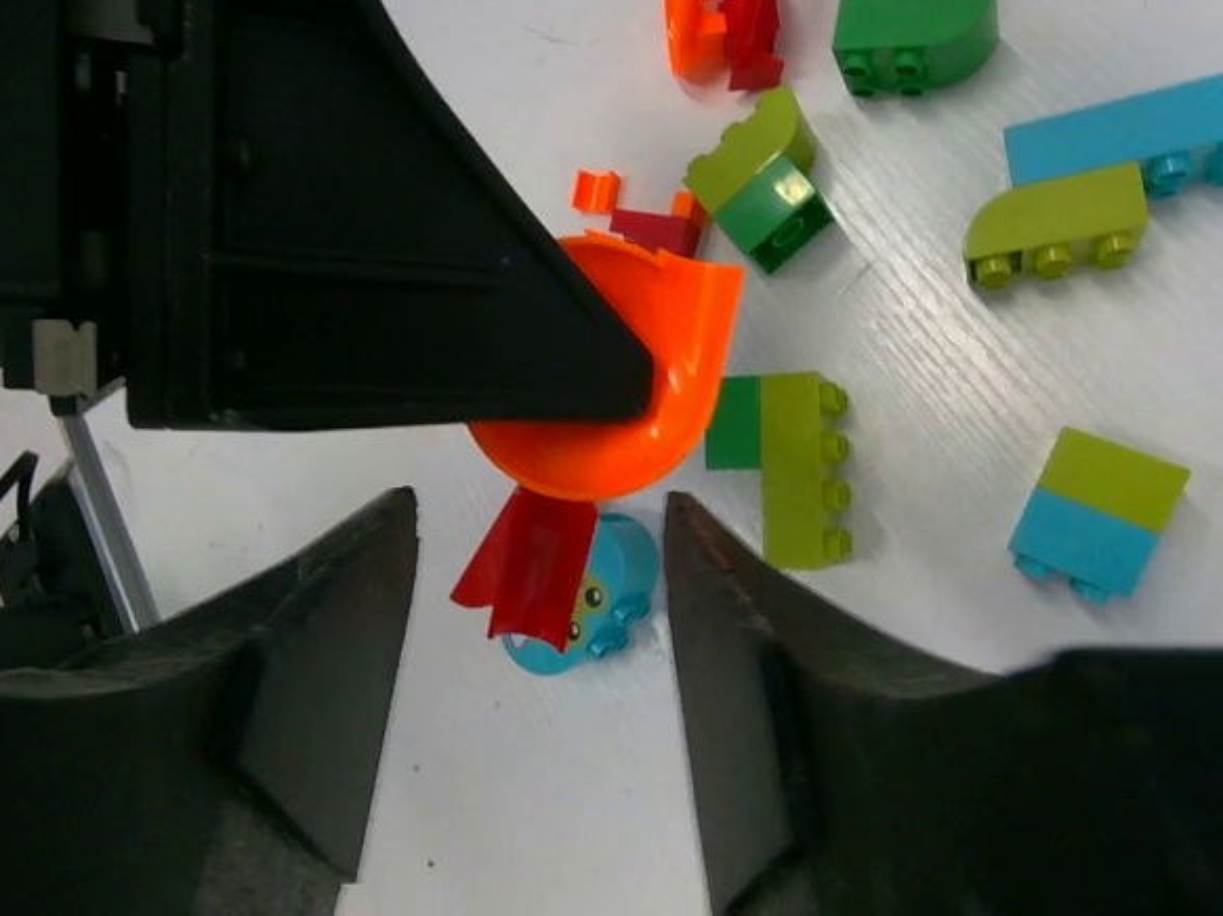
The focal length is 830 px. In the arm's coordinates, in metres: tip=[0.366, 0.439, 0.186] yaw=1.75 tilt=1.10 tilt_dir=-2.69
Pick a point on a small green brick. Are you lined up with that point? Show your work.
Small green brick: pixel (1135, 486)
Going straight down, the gripper lands at: (562, 511)
Gap right in the picture ~ 0.105 m
Gap up in the picture ~ 0.009 m
Picture right, in the arm's axes = (cos(yaw), sin(yaw)) = (cos(1.75), sin(1.75)) = (-0.178, 0.984)
Picture up, in the arm's axes = (-sin(yaw), cos(yaw)) = (-0.984, -0.178)
Move = gap right * picture right + gap up * picture up = 0.105 * (-0.178, 0.984) + 0.009 * (-0.984, -0.178) = (-0.028, 0.102) m
New position = tip + move = (0.366, 0.439) + (-0.028, 0.102) = (0.338, 0.541) m
Distance to move = sqrt((-0.028)**2 + 0.102**2) = 0.106 m
Lined up (within 0.02 m)? 0.106 >= 0.02, so no
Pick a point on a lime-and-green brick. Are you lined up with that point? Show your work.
Lime-and-green brick: pixel (805, 496)
Going straight down, the gripper lands at: (562, 511)
Gap right in the picture ~ 0.017 m
Gap up in the picture ~ 0.008 m
Picture right, in the arm's axes = (cos(yaw), sin(yaw)) = (cos(1.75), sin(1.75)) = (-0.178, 0.984)
Picture up, in the arm's axes = (-sin(yaw), cos(yaw)) = (-0.984, -0.178)
Move = gap right * picture right + gap up * picture up = 0.017 * (-0.178, 0.984) + 0.008 * (-0.984, -0.178) = (-0.011, 0.015) m
New position = tip + move = (0.366, 0.439) + (-0.011, 0.015) = (0.355, 0.454) m
Distance to move = sqrt((-0.011)**2 + 0.015**2) = 0.019 m
Lined up (within 0.02 m)? 0.019 < 0.02, so yes
